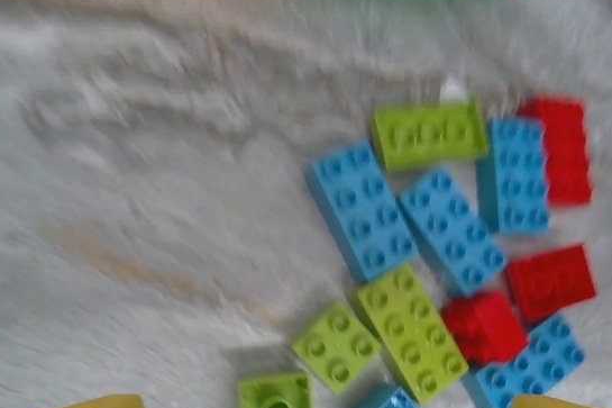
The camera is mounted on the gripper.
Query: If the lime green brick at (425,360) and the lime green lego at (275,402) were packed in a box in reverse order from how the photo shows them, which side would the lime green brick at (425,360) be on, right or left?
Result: left
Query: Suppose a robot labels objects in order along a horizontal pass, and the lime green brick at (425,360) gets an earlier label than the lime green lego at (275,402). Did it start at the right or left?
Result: right
